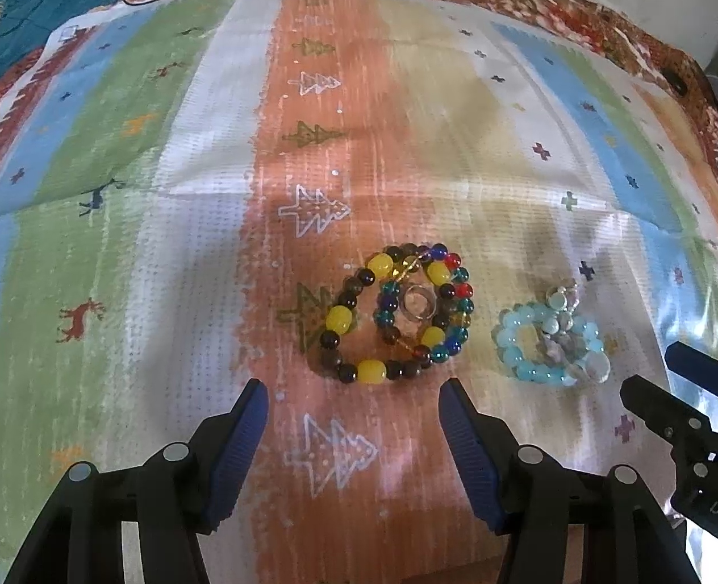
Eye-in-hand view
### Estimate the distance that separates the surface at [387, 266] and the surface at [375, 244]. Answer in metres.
Roughly 0.017 m in a straight line.

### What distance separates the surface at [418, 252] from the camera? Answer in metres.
Maybe 0.198 m.

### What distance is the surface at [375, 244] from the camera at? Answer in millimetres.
Close to 199 mm.

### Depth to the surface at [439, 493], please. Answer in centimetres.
14.6 cm.

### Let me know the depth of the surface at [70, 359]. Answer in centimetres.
About 13.9 cm from the camera.

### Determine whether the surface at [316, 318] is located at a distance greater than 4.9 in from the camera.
yes

